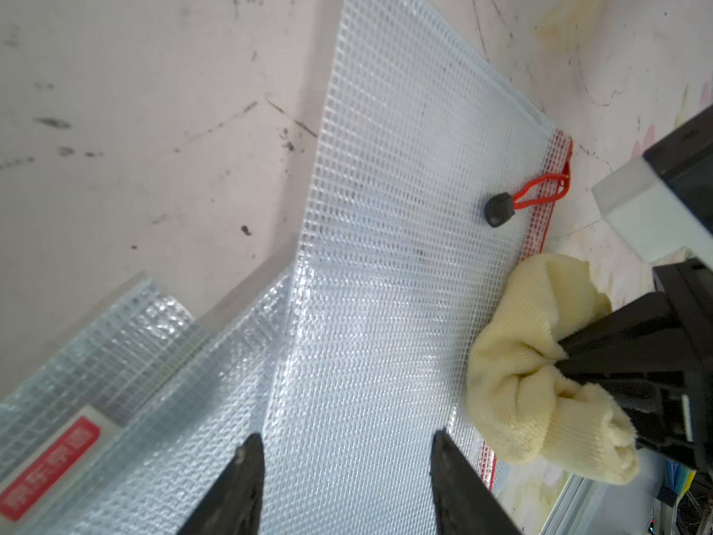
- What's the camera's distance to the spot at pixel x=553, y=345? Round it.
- 18 centimetres
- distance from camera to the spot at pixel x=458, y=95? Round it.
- 15 centimetres
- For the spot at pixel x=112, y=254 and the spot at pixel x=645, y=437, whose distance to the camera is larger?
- The spot at pixel x=645, y=437
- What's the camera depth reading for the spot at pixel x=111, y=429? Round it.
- 9 centimetres
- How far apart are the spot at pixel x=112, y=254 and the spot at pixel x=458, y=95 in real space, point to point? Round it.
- 14 centimetres
